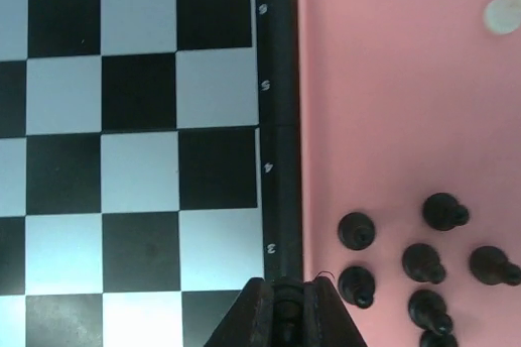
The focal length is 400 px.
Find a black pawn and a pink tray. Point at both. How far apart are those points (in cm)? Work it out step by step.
Black pawn: at (491, 266), depth ≈ 15.2 cm
Pink tray: at (423, 104), depth ≈ 16.9 cm
Difference in the image plane ≈ 6.8 cm
Depth difference = 16.9 - 15.2 = 1.7 cm
Distance = sqrt(difference in the image plane^2 + depth difference^2) = sqrt(6.8^2 + 1.7^2) = 7.0 cm
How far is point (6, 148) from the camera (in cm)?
16.1
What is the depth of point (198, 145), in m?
0.16
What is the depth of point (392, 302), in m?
0.16
